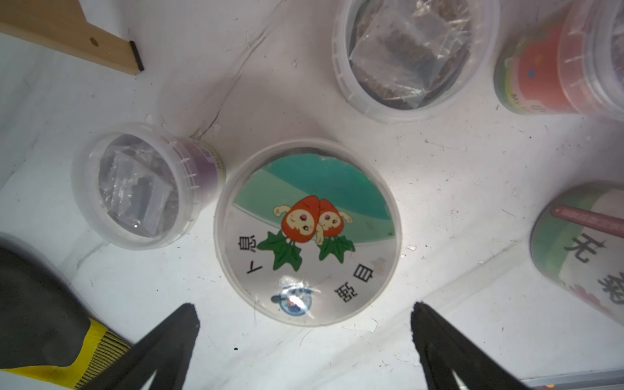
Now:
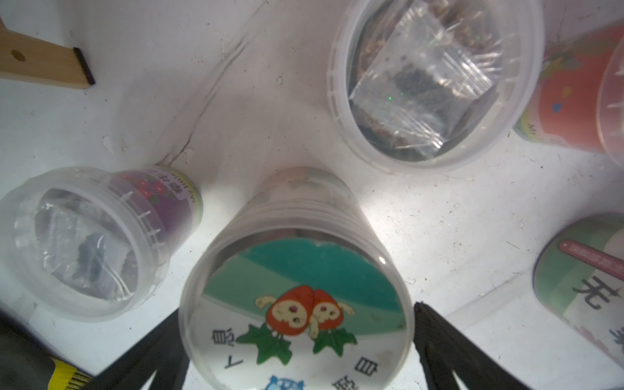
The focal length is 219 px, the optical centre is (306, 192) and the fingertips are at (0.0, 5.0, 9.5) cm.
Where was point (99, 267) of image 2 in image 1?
[146, 207]
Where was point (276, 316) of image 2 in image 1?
[289, 224]
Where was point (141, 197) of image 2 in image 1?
[183, 147]
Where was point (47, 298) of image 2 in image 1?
[104, 231]
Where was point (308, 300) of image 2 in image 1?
[315, 209]
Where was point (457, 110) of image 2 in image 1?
[436, 66]
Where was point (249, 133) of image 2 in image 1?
[267, 110]
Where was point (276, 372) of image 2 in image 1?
[288, 278]
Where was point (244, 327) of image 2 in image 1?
[264, 234]
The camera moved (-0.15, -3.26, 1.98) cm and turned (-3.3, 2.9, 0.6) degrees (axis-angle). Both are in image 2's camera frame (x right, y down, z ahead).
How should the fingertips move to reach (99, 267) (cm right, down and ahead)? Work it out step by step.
Match in image 1: (146, 207)
Lens distortion: small
Corrected for the turn = (146, 207) rotated by (3.3, -2.9, -0.6) degrees = (129, 196)
Shift in y = 196 - 267 = -71 px
Pixels from centre = 196 - 192 = 4 px
Depth = (focal length × move down - pixels from centre × move ahead) / shift = (219 × (-3.26) - 4 × 1.98) / (-71) = (-713.94 - 7.92) / (-71) = -721.86 / (-71) = 10.2 cm
Right of the camera ≈ -9.7 cm
Down from the camera ≈ 3.3 cm
Offset = (right, down, depth) - fingertips = (-9.7, 3.3, 10.2) - (0.0, 5.0, 9.5) = (-9.7, -1.7, 0.7) cm
Would the fingertips close on that exact spot? no
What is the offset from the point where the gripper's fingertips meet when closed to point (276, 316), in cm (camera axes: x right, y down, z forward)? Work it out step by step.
Match in image 1: (289, 224)
Lens distortion: small
Corrected for the turn = (289, 224) rotated by (3.3, -2.9, -0.6) degrees = (278, 212)
Shift in y = 212 - 316 = -104 px
Pixels from centre = 212 - 192 = 20 px
Depth = (focal length × move down - pixels from centre × move ahead) / shift = (219 × (-3.26) - 20 × 1.98) / (-104) = (-713.94 - 39.6) / (-104) = -753.54 / (-104) = 7.2 cm
Right of the camera ≈ -1.0 cm
Down from the camera ≈ 3.8 cm
Offset = (right, down, depth) - fingertips = (-1.0, 3.8, 7.2) - (0.0, 5.0, 9.5) = (-1.0, -1.2, -2.3) cm
Would the fingertips close on that exact spot? no
